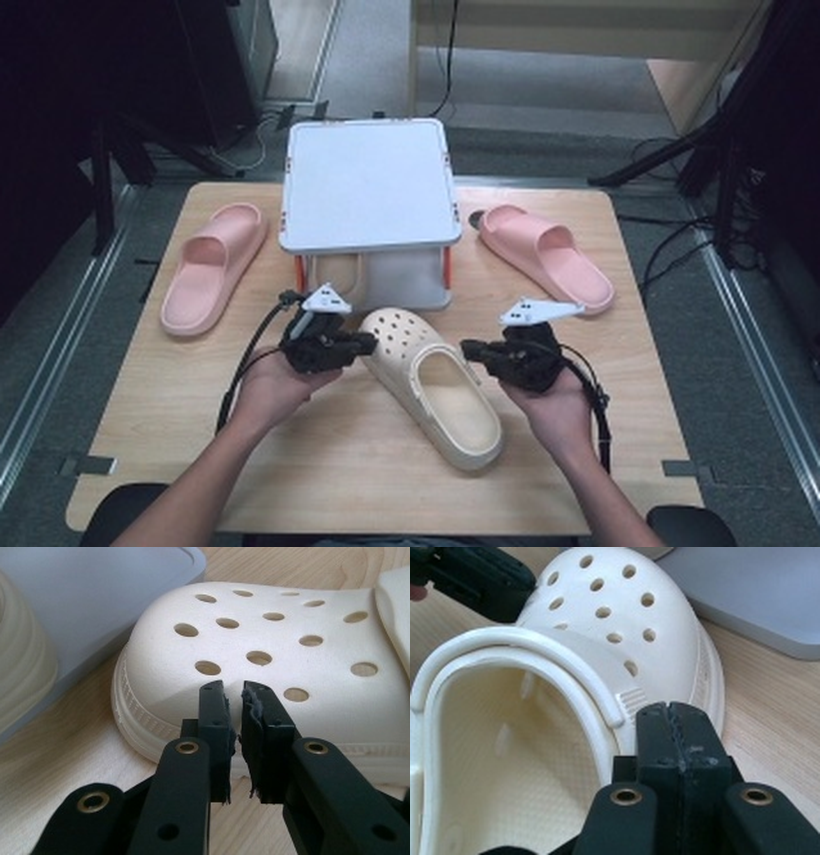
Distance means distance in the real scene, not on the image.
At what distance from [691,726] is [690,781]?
0.02m

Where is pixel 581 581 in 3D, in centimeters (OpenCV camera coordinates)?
(-1.5, -5.7, 18.8)

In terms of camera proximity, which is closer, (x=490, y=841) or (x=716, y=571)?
(x=490, y=841)

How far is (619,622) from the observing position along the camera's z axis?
169mm

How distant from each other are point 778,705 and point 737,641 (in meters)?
0.05

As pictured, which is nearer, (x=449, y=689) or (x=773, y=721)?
(x=449, y=689)

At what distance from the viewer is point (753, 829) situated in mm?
61

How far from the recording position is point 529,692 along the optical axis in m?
0.18

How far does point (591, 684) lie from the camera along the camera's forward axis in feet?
0.36

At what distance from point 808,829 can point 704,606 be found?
0.649 ft

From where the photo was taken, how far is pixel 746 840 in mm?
61

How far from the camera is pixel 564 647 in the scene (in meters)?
0.11

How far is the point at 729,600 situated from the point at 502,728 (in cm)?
15.2

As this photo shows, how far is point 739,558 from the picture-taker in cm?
25.3

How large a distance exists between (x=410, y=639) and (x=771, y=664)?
0.27 meters

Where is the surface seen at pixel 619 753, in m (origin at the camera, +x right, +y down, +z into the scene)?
(0.001, 0.015, 0.110)

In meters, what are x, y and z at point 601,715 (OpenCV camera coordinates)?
(-0.004, 0.004, 0.112)

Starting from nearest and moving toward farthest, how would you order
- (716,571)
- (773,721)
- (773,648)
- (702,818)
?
(702,818) < (773,721) < (773,648) < (716,571)

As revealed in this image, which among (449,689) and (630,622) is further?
(630,622)

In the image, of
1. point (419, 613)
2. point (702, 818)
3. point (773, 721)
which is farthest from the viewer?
point (419, 613)

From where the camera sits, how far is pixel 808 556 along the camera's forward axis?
0.24 meters

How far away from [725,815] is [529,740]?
0.13 metres

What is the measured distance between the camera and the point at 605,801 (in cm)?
6.9
